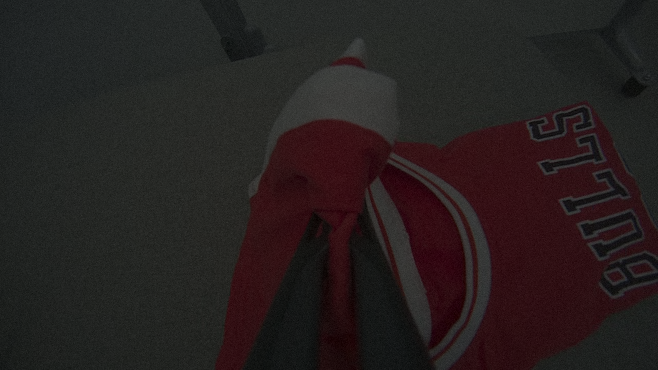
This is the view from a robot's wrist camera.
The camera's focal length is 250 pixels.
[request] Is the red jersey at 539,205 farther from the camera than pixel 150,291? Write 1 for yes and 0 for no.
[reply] 0
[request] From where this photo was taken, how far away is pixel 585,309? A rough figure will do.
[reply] 16 centimeters
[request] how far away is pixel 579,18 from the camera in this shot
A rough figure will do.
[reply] 62 centimeters
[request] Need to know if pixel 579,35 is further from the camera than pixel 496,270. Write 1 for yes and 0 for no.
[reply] 1
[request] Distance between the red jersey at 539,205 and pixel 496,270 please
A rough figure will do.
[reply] 6 centimeters
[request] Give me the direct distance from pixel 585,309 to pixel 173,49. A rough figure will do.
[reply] 84 centimeters
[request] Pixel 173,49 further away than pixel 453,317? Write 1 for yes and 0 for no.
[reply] 1
